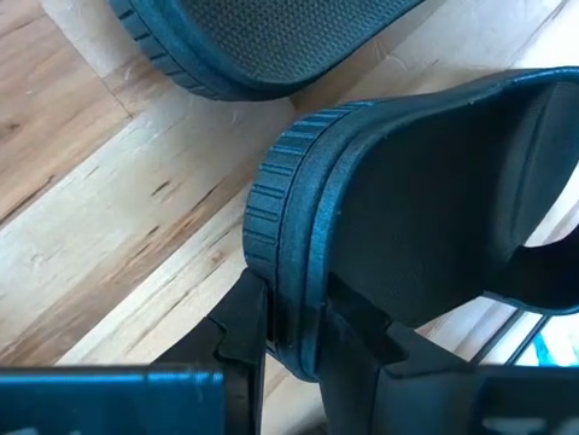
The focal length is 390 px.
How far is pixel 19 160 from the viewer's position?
10.0 cm

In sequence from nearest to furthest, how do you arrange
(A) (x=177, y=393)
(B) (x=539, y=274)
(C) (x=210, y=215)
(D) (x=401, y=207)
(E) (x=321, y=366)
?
(A) (x=177, y=393)
(E) (x=321, y=366)
(C) (x=210, y=215)
(D) (x=401, y=207)
(B) (x=539, y=274)

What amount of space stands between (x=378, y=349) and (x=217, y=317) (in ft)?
0.098

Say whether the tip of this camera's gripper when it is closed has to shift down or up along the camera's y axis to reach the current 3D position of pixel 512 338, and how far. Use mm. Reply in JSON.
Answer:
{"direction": "down", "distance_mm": 82}

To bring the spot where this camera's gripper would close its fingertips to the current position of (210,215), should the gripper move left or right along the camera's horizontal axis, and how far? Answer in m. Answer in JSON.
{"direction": "left", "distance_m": 0.030}

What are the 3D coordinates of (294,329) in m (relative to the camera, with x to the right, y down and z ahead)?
(0.001, 0.026, 0.093)

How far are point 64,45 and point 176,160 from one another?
0.045m

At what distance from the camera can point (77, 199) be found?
0.112 m

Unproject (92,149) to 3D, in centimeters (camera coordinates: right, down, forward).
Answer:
(-5.8, -2.0, 11.0)

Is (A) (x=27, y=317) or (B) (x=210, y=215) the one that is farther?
(B) (x=210, y=215)

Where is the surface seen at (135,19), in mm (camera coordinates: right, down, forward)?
(-35, -45, 86)

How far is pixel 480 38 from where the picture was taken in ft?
0.657

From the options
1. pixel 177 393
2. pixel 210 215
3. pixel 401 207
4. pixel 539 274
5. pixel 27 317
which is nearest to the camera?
pixel 177 393

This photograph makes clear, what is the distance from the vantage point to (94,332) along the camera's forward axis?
0.128m

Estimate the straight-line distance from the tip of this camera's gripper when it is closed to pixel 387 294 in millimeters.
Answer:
79

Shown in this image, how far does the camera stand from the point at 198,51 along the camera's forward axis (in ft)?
0.279

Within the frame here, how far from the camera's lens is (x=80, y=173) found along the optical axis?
0.363ft

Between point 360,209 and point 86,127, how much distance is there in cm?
9.8

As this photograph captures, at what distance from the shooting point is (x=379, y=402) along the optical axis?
61 mm

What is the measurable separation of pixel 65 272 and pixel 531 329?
0.372 meters

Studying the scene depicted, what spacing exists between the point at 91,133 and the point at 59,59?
21 mm

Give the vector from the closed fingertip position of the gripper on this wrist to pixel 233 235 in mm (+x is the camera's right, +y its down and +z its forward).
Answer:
(-23, -13, 40)

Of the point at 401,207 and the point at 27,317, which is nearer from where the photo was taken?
the point at 27,317

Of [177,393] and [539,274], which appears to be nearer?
[177,393]

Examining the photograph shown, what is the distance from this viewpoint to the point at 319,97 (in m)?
0.153

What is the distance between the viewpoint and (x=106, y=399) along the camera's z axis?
3.3 centimetres

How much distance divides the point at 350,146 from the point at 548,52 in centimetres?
21.0
